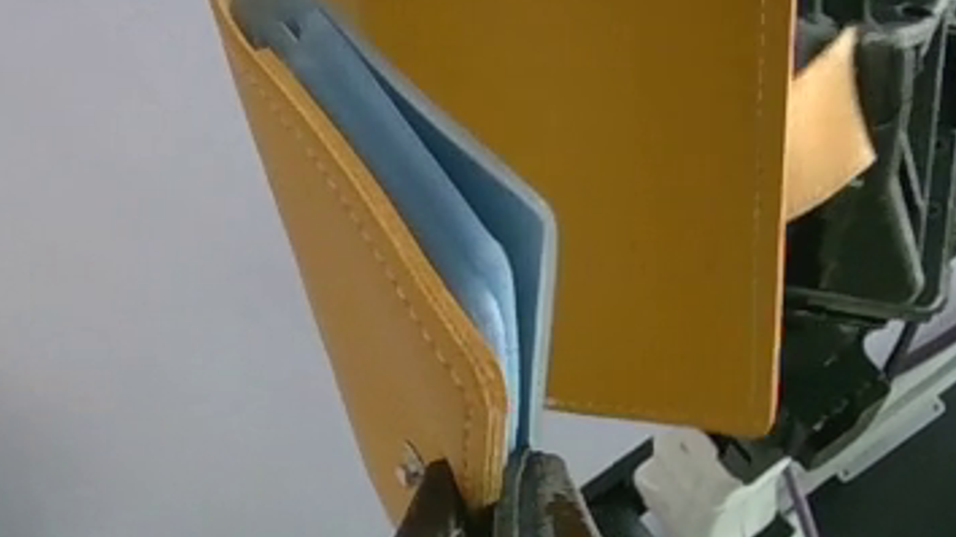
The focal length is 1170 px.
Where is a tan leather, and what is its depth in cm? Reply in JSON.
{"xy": [830, 144], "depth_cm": 20.8}
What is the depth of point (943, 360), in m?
0.906
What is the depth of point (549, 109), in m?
0.164
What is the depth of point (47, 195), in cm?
72.2
